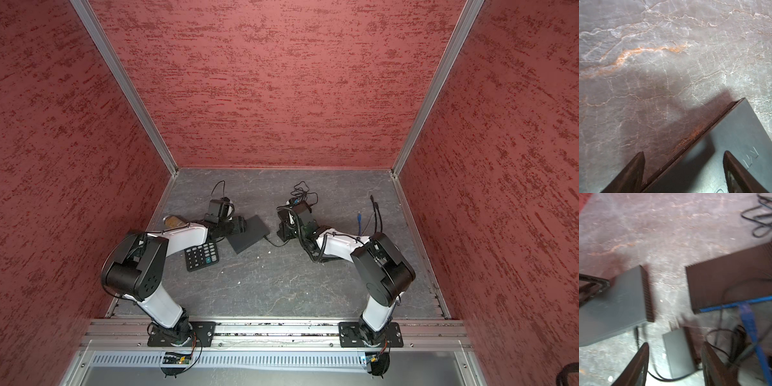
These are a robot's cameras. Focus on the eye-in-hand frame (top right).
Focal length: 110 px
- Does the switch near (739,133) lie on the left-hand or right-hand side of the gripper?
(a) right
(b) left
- (a)
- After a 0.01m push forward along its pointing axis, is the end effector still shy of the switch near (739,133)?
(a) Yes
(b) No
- (a)
